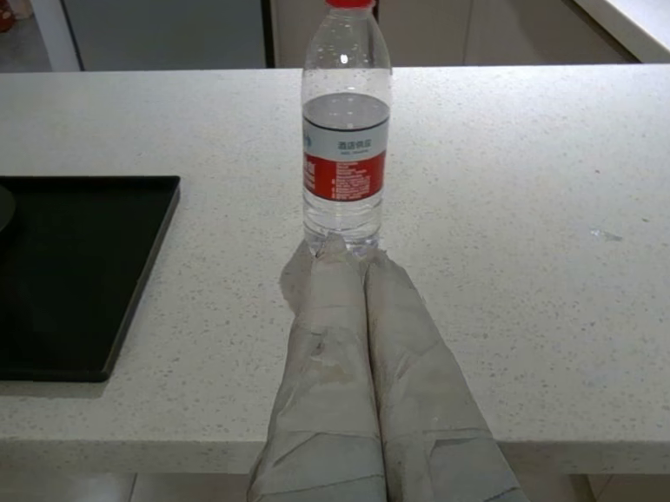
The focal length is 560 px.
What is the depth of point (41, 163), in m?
0.590
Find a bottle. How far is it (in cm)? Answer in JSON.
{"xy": [348, 66], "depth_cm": 36.6}
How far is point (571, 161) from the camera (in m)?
0.575
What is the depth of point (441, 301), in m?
0.432
